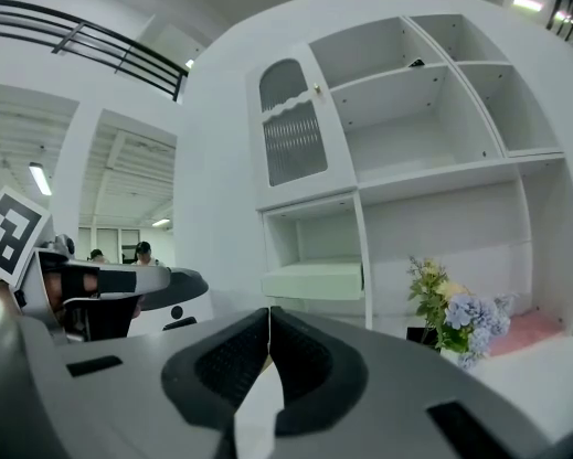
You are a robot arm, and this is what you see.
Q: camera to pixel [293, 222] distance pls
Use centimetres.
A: Approximately 65.1 centimetres.
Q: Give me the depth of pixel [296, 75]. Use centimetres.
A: Approximately 44.4 centimetres.
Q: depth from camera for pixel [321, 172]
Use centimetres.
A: Approximately 40.4 centimetres.
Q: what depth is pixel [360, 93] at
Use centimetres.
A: Approximately 40.6 centimetres.
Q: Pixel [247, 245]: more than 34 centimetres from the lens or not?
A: Yes.
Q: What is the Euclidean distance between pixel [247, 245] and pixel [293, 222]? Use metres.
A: Approximately 0.287 metres.
